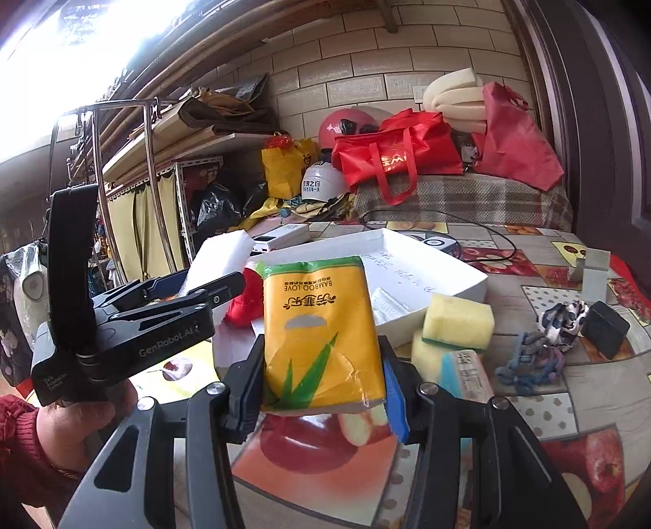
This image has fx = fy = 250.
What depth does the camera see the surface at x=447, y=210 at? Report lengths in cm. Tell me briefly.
Close to 66.5cm.
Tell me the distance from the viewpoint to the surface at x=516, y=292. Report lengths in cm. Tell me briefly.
Roughly 27.6cm from the viewpoint.
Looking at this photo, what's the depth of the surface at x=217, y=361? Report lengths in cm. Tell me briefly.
18.2cm.
